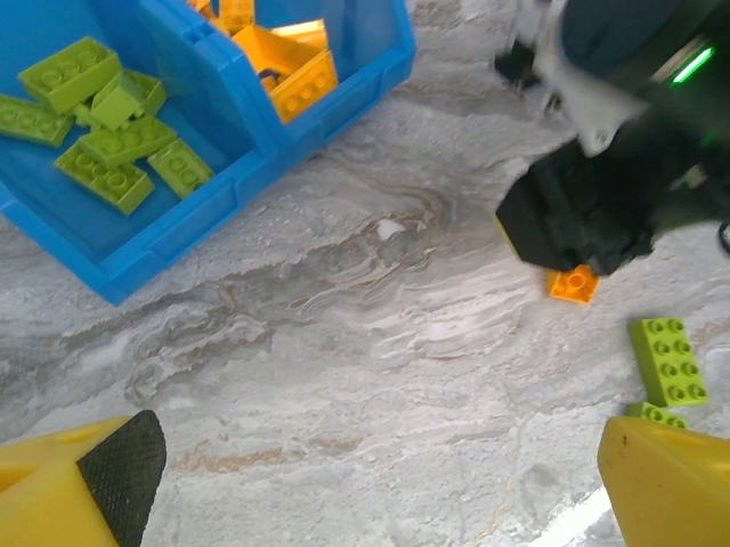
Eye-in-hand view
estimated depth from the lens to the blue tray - 31.5 cm
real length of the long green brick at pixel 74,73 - 6.8 cm
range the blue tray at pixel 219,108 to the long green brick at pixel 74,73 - 12.6 cm
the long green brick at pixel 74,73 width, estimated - 4.1 cm
